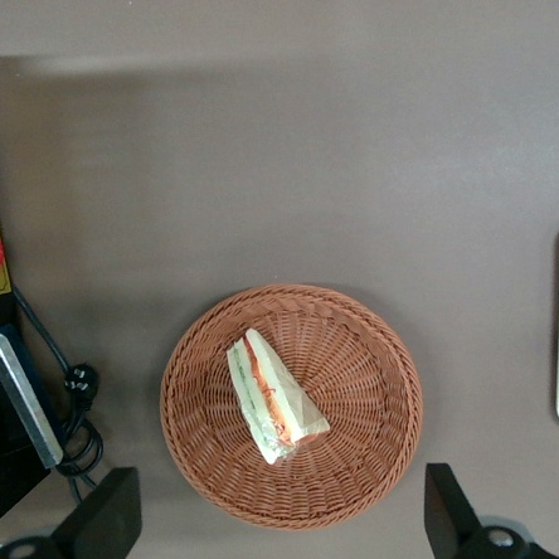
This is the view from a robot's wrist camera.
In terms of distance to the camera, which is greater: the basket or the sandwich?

The basket sits farther back.

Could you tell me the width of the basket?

Looks like 0.291 m.

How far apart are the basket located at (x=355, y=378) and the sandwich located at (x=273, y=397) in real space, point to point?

About 0.120 m, straight-line.

